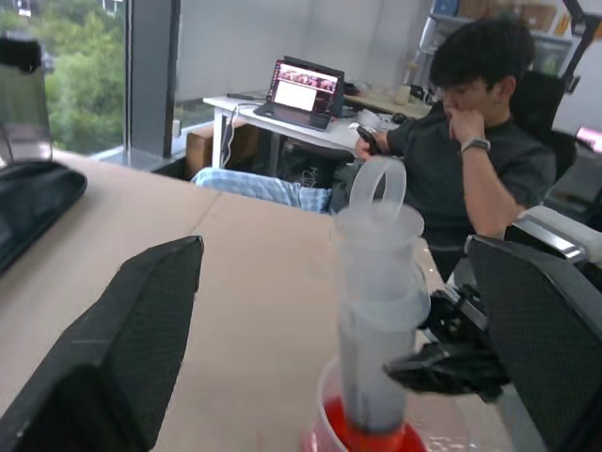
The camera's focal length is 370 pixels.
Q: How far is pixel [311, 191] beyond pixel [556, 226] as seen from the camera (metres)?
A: About 0.888m
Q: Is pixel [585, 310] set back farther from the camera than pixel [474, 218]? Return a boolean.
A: False
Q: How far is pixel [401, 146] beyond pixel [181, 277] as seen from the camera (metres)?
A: About 1.031m
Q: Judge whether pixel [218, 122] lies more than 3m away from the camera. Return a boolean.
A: False
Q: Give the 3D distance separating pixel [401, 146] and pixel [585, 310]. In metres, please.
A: About 1.112m
